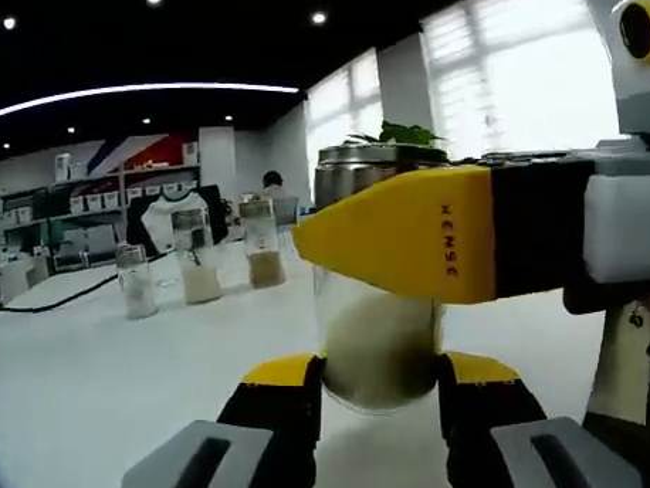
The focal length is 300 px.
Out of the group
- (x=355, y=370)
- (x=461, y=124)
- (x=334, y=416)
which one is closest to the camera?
(x=355, y=370)

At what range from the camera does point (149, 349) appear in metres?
0.231

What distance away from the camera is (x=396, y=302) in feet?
0.288

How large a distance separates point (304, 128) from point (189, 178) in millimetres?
2108

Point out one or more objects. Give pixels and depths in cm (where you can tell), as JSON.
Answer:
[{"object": "seasoning bottle", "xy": [376, 348], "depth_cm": 9.2}, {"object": "white table", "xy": [90, 383]}]

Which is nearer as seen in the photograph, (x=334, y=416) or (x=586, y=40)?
(x=334, y=416)

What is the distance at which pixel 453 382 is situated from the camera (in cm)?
7.8

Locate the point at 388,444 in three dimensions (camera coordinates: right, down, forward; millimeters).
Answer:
(23, 90, 109)

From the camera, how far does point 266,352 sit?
0.221 m

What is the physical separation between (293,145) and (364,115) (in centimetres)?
175.1

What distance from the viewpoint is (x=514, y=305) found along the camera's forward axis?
21.8 centimetres

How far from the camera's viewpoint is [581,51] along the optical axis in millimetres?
1178

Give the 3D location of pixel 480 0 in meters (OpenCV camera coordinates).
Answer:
(1.245, -2.148, 1.687)

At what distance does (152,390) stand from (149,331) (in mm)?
132

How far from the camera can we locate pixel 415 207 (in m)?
0.061

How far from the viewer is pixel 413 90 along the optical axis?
2538 mm

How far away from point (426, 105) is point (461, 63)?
54.4 cm

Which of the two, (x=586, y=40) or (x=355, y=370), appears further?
(x=586, y=40)
